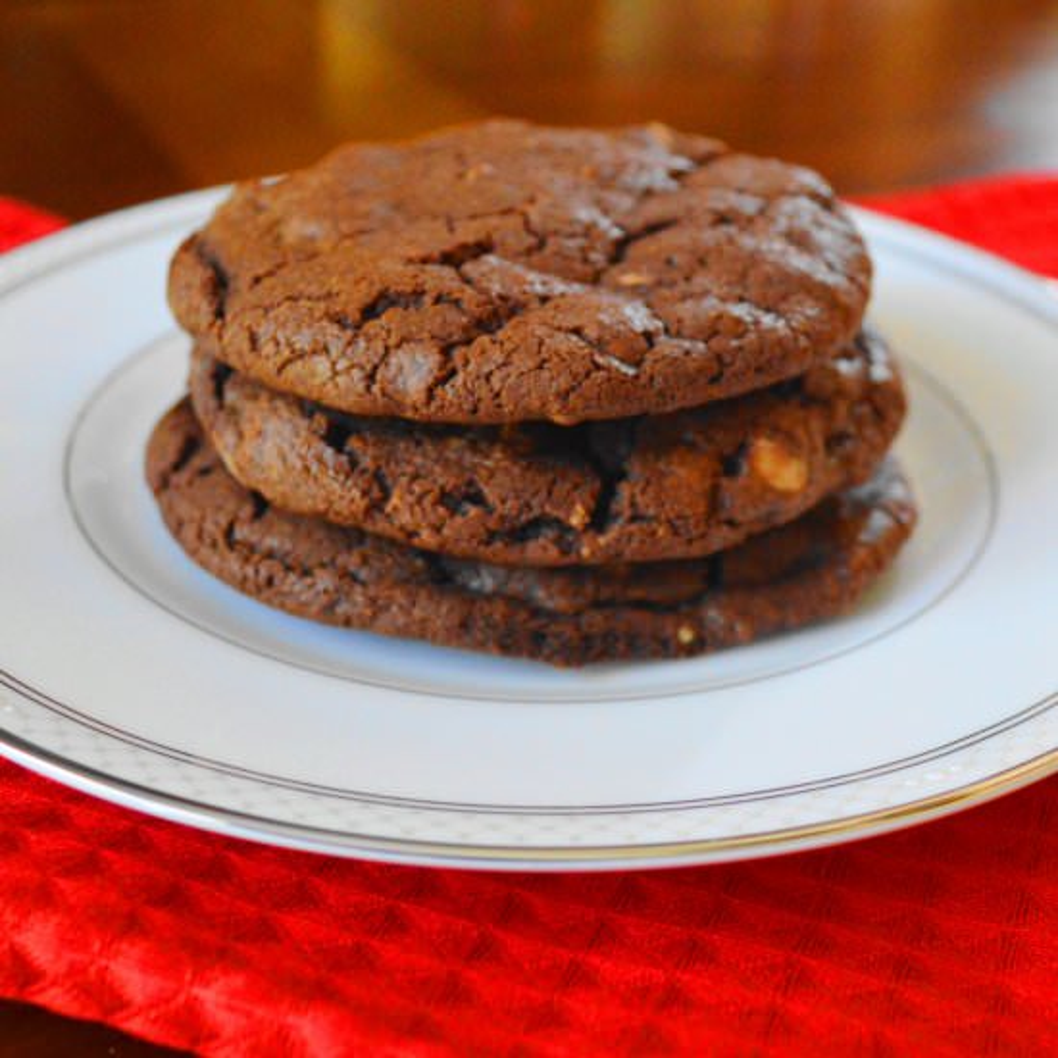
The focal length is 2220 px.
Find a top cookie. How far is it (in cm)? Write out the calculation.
Location: (528, 277)
Opposite edges: (170, 283), (868, 266)
Size in the image = sqrt((868 - 170)**2 + (283 - 266)**2) = 698 px
Real size ~ 7.9 cm
Depth = focal length * real size / size in the image = 2220 * 7.9 / 698 = 25.1 cm
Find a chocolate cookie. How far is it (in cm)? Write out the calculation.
Location: (510, 593)
Opposite edges: (170, 529), (856, 593)
Size in the image = sqrt((856 - 170)**2 + (593 - 529)**2) = 689 px
Real size ~ 7.8 cm
Depth = focal length * real size / size in the image = 2220 * 7.8 / 689 = 25.1 cm
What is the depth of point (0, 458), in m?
0.272
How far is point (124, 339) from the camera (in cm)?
30.5
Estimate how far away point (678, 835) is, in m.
0.212
